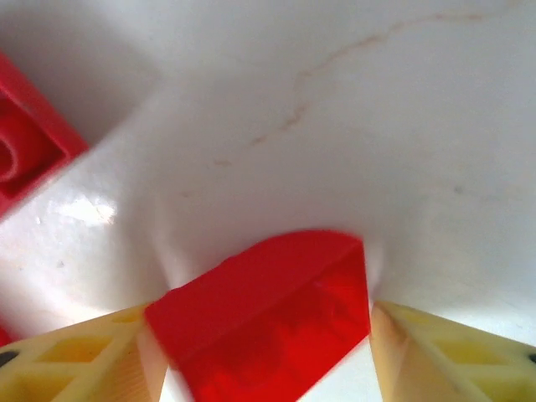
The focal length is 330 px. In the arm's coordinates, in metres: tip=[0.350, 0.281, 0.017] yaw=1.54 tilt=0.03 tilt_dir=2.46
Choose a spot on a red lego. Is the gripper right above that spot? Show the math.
Red lego: at (268, 286)
Going straight down, the gripper lands at: (271, 318)
Gap right in the image: about -0.001 m
Gap up in the image: about 0.021 m
Image right, in the arm's axes = (cos(yaw), sin(yaw)) = (cos(1.54), sin(1.54)) = (0.031, 1.000)
Image up, in the arm's axes = (-sin(yaw), cos(yaw)) = (-1.000, 0.031)
Move = gap right * image right + gap up * image up = -0.001 * (0.031, 1.000) + 0.021 * (-1.000, 0.031) = (-0.021, 0.000) m
New position = tip + move = (0.350, 0.281) + (-0.021, 0.000) = (0.329, 0.281) m
Length of the move = sqrt((-0.021)^2 + 0.000^2) = 0.021 m
Lined up (within 0.02 m)? 0.021 >= 0.02, so no
